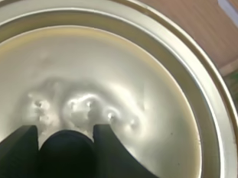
* **depth of the spot at pixel x=157, y=7:** 34.2 cm
* **depth reading for the spot at pixel x=11, y=149:** 9.3 cm
* **depth at the spot at pixel x=160, y=10:** 34.1 cm
* **the spot at pixel x=180, y=23 distance to camera:** 33.7 cm
* **viewer distance to the spot at pixel x=222, y=17:** 34.4 cm
